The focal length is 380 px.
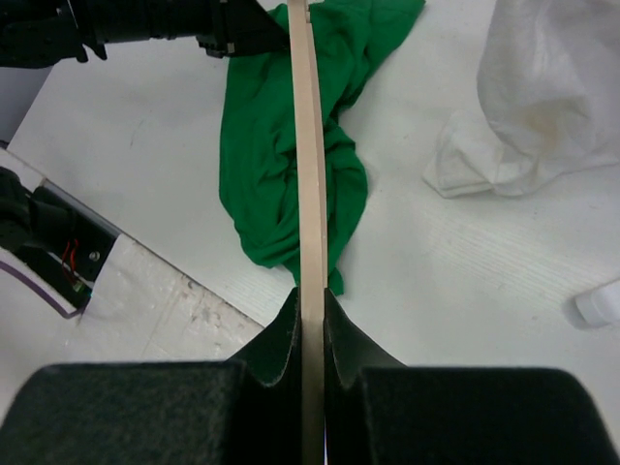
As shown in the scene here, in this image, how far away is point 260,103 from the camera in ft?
1.403

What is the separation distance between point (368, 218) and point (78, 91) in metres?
0.547

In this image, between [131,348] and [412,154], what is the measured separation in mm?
422

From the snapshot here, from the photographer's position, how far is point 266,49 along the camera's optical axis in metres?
0.423

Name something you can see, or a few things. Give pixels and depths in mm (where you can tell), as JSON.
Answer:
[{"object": "t-shirt", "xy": [265, 164], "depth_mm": 423}, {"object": "hanger", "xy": [308, 144]}]

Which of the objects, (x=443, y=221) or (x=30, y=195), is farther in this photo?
(x=30, y=195)

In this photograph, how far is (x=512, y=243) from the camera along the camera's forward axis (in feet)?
1.223

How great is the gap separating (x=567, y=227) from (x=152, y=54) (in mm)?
613

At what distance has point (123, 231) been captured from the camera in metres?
0.538

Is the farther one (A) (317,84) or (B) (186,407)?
(A) (317,84)

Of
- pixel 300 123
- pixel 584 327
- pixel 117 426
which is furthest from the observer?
pixel 584 327

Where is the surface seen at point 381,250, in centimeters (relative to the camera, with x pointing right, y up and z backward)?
(6.9, -1.3, -41.4)

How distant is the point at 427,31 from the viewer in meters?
0.447

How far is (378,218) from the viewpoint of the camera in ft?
1.385

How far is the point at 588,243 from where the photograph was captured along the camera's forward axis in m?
0.352

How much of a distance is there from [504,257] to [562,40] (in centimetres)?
21.3

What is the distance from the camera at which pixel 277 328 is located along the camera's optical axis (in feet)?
0.327

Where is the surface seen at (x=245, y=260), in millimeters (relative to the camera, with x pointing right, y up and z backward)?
(-88, -26, -465)
